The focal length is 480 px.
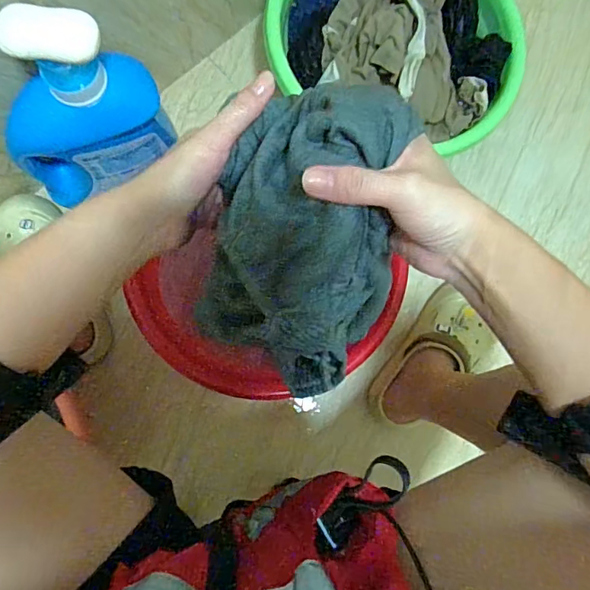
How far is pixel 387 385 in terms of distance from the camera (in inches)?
28.01

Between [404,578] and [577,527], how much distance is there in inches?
5.18

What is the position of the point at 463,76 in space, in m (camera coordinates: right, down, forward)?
(0.237, -0.308, 0.680)

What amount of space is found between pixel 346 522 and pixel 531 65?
2.551ft

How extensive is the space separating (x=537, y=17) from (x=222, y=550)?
92.5cm

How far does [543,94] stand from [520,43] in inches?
6.01

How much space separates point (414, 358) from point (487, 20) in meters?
0.49

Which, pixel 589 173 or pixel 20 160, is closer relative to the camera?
pixel 20 160

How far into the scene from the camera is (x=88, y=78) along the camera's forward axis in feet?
1.59

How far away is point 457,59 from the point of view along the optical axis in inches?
26.85

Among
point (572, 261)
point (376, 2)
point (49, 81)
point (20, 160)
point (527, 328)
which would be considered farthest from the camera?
point (572, 261)

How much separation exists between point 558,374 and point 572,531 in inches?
6.76

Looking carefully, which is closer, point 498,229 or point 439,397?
point 498,229

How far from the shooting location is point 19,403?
0.858ft

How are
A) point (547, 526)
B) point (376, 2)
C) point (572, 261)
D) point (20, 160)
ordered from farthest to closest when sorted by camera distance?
point (572, 261)
point (376, 2)
point (20, 160)
point (547, 526)

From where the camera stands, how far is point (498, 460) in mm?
408

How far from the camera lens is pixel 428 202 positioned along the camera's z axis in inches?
10.24

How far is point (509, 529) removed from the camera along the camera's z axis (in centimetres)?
39.2

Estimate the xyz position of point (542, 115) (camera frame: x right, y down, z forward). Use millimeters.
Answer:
(405, -294, 790)

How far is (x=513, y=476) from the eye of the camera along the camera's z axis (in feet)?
1.30

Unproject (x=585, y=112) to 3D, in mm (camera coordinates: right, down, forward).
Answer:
(487, -306, 809)

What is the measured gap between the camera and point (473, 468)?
42.2 cm

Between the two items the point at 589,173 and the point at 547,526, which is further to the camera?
the point at 589,173
